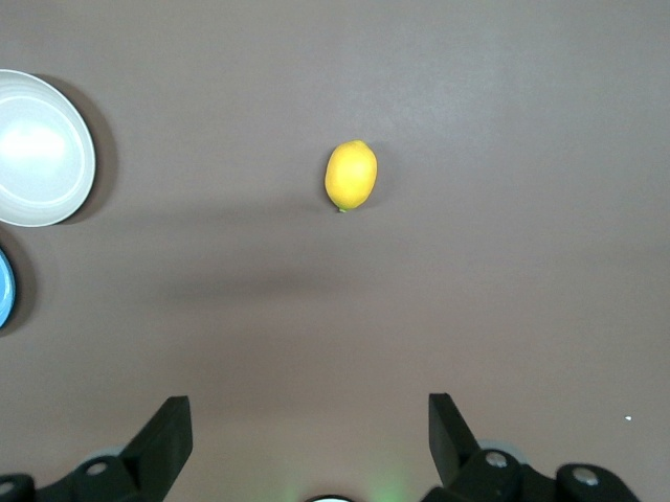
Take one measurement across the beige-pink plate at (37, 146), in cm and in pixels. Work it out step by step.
Actual span ≈ 18.5 cm
Edge pixels: (48, 84), (48, 225)
Apparent span = 225 − 84 = 141 px
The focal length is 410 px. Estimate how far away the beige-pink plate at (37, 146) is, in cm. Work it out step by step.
Depth = focal length × actual span ÷ apparent span = 410 × 18.5 ÷ 141 = 53.8 cm
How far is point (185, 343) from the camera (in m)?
0.616
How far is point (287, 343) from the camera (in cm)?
61.1
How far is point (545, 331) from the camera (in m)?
0.595
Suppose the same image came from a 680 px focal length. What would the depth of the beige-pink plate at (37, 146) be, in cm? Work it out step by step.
Depth = focal length × actual span ÷ apparent span = 680 × 18.5 ÷ 141 = 89.2 cm
